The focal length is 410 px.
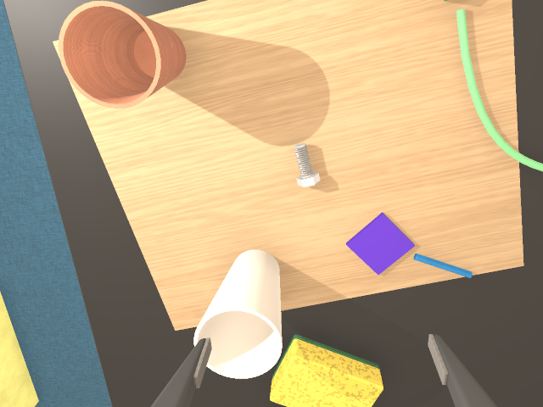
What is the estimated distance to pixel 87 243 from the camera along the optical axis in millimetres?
439

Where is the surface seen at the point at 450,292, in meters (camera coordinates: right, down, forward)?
(0.192, 0.096, 0.422)

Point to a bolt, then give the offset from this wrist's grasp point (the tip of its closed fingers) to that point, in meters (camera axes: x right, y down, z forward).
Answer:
[305, 167], offset (0.013, -0.087, 0.213)

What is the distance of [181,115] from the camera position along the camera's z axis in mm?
380

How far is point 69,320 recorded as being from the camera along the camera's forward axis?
4.410 ft

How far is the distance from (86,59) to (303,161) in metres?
0.185

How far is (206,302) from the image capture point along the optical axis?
45.3 centimetres

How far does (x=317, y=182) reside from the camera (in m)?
0.379

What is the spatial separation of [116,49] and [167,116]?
0.227 ft

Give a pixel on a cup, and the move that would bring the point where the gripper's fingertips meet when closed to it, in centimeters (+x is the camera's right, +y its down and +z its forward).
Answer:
[241, 331], offset (-4.6, 6.5, 22.4)

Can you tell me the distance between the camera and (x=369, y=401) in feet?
1.442

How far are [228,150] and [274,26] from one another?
11.6cm

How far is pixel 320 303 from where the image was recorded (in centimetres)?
44.2

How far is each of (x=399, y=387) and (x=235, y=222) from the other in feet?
0.923

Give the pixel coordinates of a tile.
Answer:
(380,243)

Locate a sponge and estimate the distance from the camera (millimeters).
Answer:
(324, 377), 432 millimeters

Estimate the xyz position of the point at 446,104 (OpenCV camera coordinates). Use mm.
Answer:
(157, -88, 353)

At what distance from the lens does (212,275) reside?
44.0 centimetres
